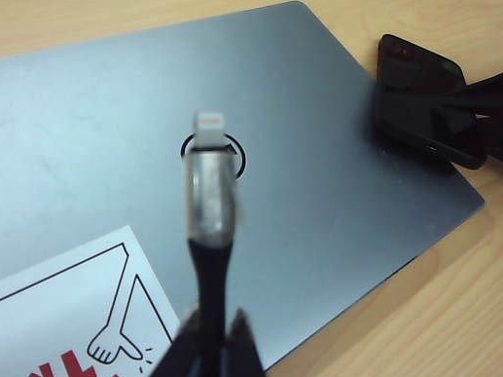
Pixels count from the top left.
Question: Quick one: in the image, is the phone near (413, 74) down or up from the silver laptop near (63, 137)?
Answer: up

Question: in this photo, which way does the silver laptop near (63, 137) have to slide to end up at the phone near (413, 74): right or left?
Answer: right

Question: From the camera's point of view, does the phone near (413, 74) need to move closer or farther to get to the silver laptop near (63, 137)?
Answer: closer

